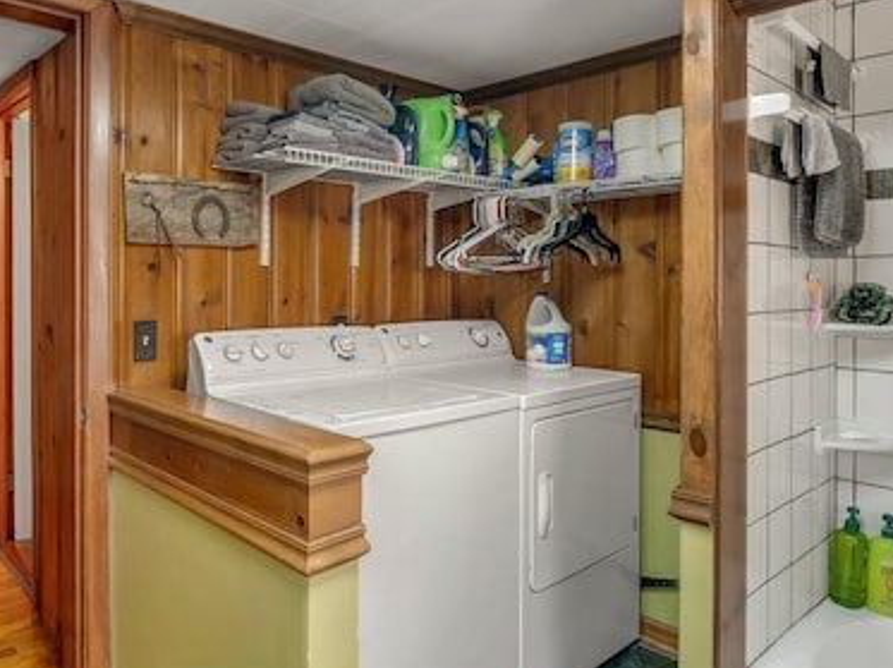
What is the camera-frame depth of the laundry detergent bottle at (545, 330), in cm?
244.7
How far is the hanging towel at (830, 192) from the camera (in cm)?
170.4
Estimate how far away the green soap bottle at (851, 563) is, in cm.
187.9
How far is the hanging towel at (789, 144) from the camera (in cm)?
165.8
